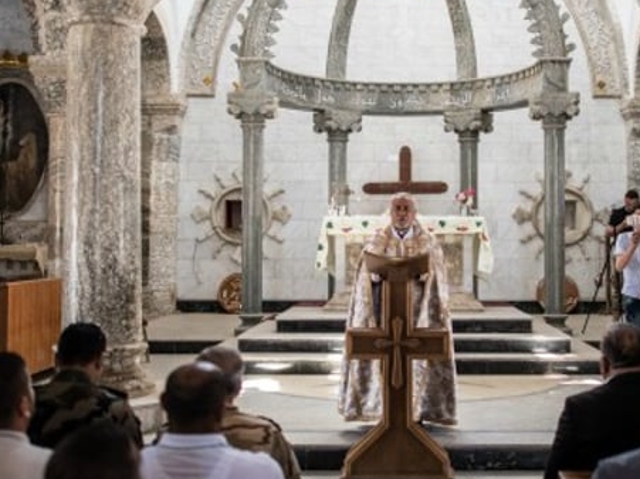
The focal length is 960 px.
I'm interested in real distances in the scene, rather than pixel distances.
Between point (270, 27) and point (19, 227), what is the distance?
6057mm

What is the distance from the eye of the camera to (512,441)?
241 inches

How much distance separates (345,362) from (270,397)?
6.08 feet

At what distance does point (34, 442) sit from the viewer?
141 inches

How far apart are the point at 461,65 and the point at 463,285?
12.5 ft

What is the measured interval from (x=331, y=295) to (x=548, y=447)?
7.21 metres

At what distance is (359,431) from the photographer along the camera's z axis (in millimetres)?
6584

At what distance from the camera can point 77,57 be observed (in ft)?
23.4

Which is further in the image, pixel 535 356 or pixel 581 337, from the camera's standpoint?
pixel 581 337

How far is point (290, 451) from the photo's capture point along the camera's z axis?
3561mm

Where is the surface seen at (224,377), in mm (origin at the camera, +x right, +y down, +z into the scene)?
(-278, 407, 2865)

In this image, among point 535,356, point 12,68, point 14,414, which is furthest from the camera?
point 12,68

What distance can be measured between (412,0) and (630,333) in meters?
14.2

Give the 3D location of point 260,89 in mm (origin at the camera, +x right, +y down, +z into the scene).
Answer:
(-762, -1925, 12361)

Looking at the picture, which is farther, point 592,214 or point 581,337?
point 592,214

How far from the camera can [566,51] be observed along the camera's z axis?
12.2 meters

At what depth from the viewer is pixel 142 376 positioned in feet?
23.5

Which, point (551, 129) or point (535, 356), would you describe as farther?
point (551, 129)

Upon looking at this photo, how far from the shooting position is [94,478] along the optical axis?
1.87 meters

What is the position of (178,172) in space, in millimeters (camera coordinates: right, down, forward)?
(-2108, -1009, 14452)

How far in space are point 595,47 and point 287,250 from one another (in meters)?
6.11

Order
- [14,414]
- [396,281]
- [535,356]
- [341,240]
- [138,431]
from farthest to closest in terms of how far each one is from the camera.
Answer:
[341,240]
[535,356]
[396,281]
[138,431]
[14,414]

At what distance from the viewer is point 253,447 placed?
3369 mm
